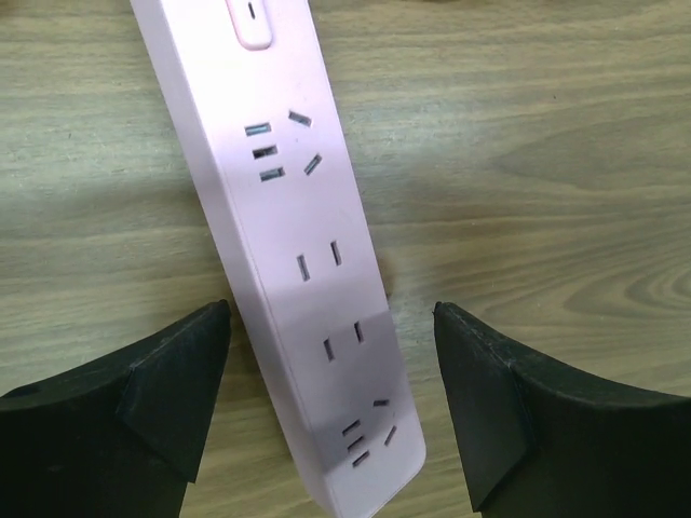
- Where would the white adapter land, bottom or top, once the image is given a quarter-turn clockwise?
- top
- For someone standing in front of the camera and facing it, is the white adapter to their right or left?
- right
